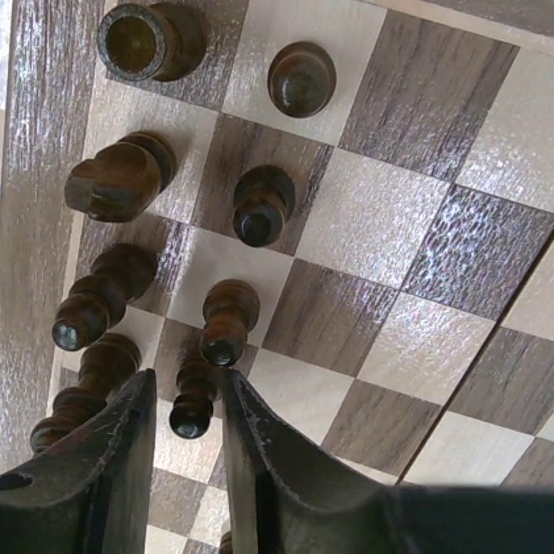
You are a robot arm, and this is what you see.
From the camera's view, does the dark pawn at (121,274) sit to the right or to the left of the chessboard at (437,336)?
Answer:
Left
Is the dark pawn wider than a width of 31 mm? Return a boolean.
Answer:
False
